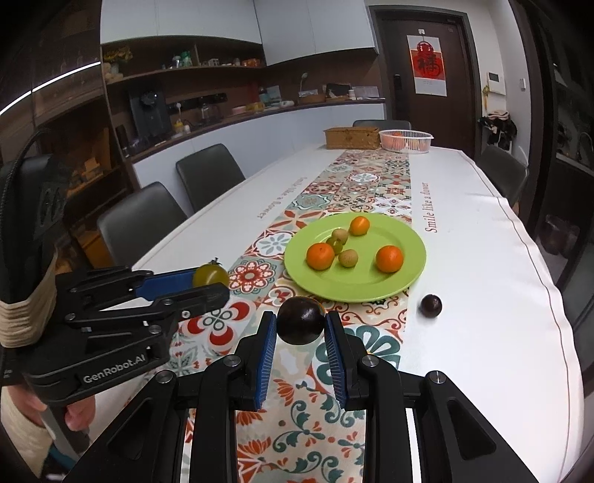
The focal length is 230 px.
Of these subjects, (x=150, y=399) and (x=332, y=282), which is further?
(x=332, y=282)

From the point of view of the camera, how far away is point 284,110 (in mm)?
1801

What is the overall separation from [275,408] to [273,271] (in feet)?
0.71

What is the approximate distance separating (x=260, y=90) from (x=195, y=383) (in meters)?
2.71

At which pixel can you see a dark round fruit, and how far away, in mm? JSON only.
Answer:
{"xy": [301, 320], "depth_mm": 117}

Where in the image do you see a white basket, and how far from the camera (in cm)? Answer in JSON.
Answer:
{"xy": [405, 140], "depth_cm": 82.1}

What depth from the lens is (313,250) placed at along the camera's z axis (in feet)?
1.08

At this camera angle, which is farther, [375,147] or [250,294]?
[375,147]

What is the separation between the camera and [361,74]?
158.6 centimetres

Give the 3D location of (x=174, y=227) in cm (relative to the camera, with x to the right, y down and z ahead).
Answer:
(-55.0, -12.3, 88.6)

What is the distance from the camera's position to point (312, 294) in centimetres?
31.0

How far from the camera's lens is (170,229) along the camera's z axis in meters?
0.87

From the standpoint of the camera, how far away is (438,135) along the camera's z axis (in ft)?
5.85

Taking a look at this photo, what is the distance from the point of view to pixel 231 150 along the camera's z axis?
133.0 centimetres

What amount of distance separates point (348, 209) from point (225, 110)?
1882 millimetres

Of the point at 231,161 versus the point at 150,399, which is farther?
the point at 231,161

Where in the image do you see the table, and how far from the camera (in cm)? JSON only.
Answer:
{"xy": [483, 260], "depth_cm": 29.2}

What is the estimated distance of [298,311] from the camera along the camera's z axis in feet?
0.39

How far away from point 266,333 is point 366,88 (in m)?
2.29

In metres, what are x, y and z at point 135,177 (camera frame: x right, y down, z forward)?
(-0.781, -0.373, 0.830)
